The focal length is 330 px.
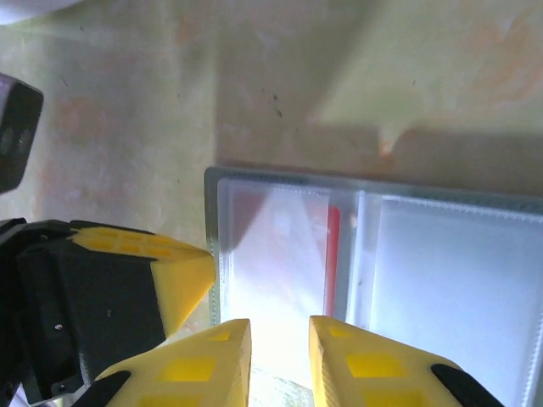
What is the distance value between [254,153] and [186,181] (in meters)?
0.053

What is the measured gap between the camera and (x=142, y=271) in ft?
0.428

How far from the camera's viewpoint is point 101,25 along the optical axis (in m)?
0.207

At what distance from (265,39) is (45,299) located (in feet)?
0.454

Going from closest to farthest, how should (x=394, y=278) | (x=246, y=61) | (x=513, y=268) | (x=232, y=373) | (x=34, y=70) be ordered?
1. (x=232, y=373)
2. (x=513, y=268)
3. (x=394, y=278)
4. (x=246, y=61)
5. (x=34, y=70)

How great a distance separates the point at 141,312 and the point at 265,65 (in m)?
0.118

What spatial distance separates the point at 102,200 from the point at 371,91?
208 millimetres

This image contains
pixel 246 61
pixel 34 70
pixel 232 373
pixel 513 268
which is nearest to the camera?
pixel 232 373

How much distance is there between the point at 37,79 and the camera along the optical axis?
266 mm

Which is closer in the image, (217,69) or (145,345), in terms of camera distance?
(145,345)

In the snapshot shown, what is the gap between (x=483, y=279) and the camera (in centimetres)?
10.7

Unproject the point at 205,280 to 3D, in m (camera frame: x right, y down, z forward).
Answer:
(-0.033, 0.037, 0.160)

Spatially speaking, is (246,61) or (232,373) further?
(246,61)

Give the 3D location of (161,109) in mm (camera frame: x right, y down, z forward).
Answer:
(-65, -55, 191)

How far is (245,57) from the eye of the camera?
0.152 metres

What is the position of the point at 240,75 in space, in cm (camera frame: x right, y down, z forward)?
(-1.6, -6.1, 15.5)

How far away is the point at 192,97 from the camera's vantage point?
175mm

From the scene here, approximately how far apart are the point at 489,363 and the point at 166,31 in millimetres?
208

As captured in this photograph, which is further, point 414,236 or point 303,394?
point 303,394

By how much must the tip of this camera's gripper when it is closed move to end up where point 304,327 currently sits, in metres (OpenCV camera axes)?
(0.013, 0.024, 0.067)

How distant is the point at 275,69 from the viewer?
0.475ft

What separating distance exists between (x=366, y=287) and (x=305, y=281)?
0.031 m

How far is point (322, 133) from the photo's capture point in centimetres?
13.8

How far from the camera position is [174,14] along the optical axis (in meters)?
0.171

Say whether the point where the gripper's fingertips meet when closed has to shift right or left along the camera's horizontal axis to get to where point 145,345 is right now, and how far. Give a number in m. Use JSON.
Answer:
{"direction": "left", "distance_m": 0.055}

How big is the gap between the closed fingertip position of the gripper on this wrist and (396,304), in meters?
0.055

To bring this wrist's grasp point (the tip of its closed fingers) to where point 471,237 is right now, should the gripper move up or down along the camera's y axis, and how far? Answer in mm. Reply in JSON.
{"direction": "up", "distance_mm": 25}
